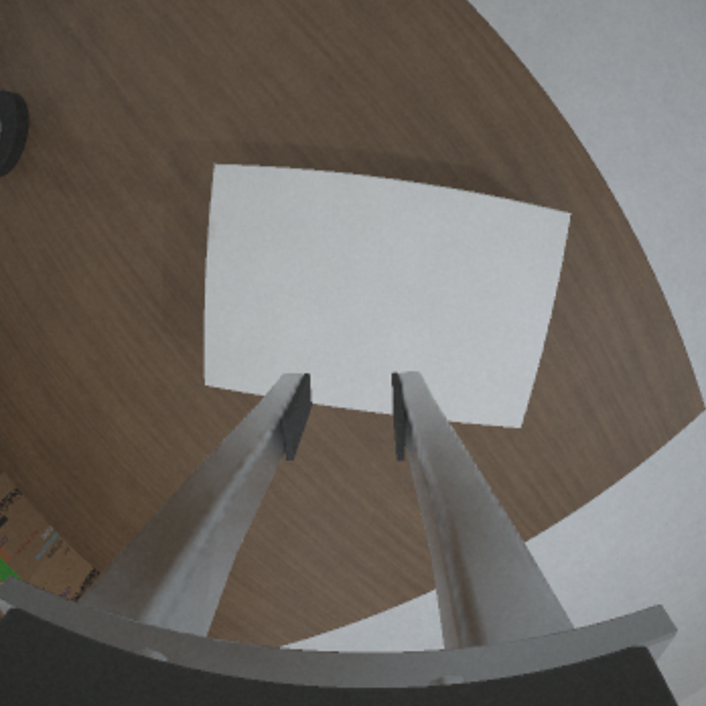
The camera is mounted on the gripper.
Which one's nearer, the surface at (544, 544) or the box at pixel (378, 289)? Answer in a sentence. Looking at the surface at (544, 544) and the box at pixel (378, 289), what sits nearer the lens is the box at pixel (378, 289).
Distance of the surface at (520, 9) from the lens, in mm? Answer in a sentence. The surface at (520, 9) sits 662mm from the camera.
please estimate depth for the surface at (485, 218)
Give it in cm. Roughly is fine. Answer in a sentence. The surface at (485, 218) appears at a camera distance of 22cm.
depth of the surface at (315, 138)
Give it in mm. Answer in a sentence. Relative to the camera, the surface at (315, 138) sits at a depth of 268mm.
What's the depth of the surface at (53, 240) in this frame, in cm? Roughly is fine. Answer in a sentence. The surface at (53, 240) is at a depth of 31cm.
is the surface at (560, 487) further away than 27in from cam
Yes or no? no
